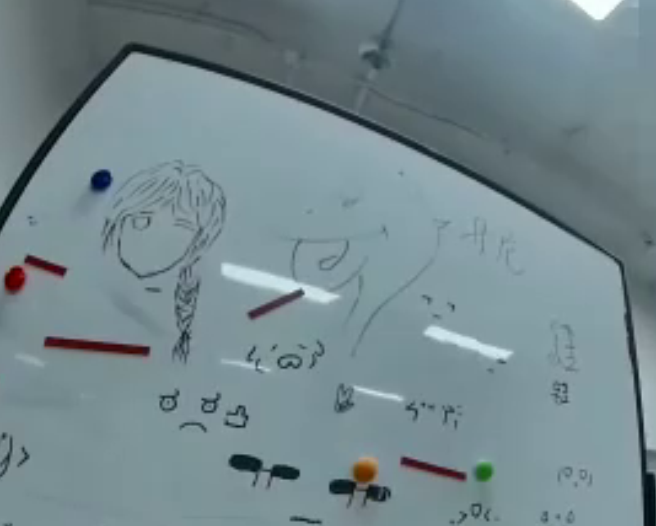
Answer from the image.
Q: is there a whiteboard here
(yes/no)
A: Yes.
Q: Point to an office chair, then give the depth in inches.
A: I don't see any office chair in this image.
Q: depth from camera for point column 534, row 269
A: About 26.6 inches.
